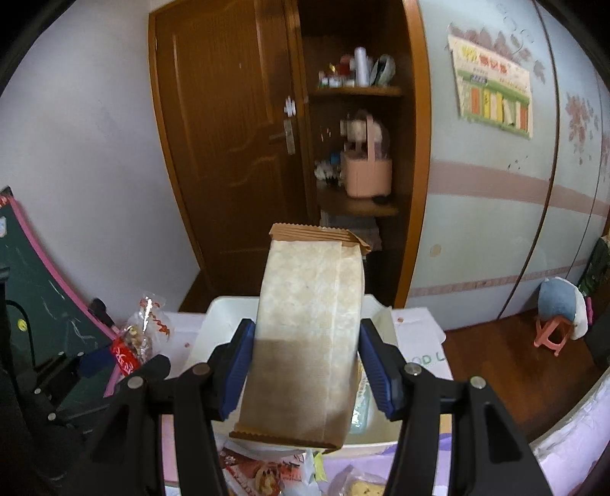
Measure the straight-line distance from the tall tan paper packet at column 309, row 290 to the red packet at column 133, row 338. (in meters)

The distance is about 0.133 m.

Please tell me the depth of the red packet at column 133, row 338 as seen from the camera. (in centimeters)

Around 12.8 cm.

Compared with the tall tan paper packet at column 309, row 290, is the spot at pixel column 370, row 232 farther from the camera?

Yes

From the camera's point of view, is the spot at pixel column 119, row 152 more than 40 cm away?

Yes

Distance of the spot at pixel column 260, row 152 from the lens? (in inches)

About 47.4 in from the camera.

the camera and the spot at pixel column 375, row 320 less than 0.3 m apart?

No

